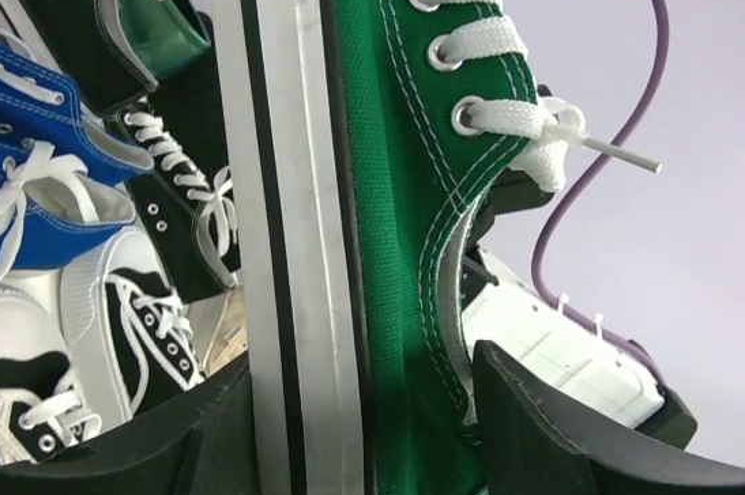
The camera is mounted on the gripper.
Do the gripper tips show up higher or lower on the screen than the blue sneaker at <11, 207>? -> Lower
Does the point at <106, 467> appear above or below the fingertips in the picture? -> Below
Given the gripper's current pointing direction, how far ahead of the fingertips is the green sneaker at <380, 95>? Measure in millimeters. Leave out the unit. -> 37
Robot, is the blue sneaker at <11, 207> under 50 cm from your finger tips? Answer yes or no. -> Yes
